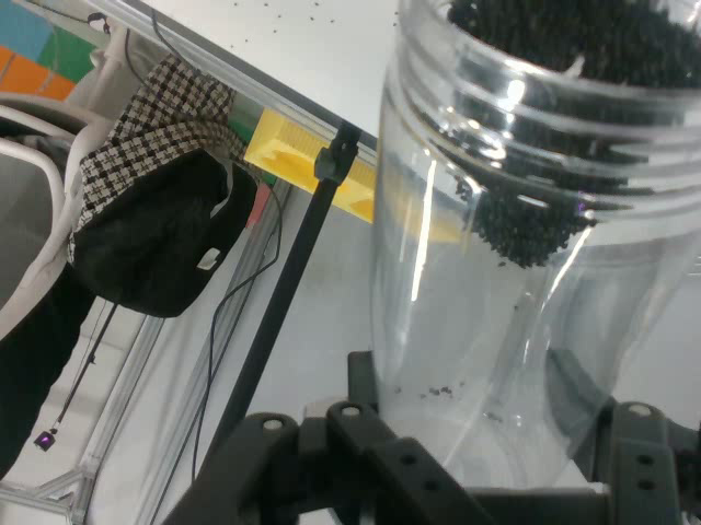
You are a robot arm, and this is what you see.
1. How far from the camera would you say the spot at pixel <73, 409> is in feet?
11 feet
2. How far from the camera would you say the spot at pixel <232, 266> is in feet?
8 feet
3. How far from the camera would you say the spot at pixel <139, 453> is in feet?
9 feet
